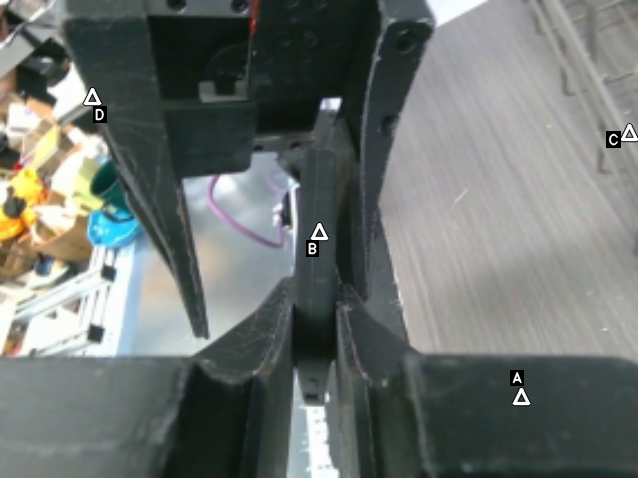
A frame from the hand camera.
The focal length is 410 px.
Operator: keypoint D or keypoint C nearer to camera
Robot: keypoint D
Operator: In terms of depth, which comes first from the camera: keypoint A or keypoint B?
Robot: keypoint A
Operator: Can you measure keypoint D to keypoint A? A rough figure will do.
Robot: 134mm
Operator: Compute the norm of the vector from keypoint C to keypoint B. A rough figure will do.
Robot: 446mm
